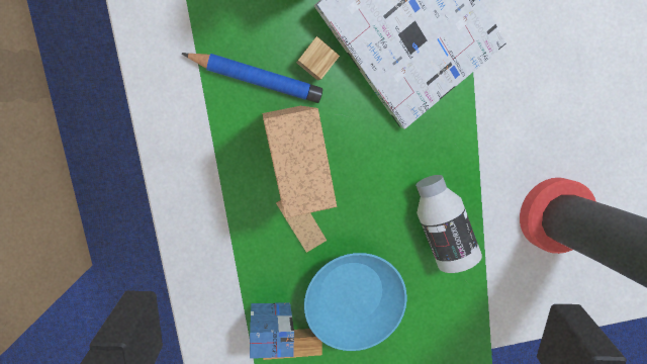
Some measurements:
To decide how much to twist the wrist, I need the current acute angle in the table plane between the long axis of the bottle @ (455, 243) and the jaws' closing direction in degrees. 64 degrees
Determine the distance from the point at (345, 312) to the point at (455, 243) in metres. 0.151m
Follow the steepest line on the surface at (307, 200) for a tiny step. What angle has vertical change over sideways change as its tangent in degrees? 0 degrees
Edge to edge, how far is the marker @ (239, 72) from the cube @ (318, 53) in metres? 0.006m
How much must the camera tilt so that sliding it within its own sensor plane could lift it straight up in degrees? 77 degrees
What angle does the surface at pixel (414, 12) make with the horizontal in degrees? 9 degrees
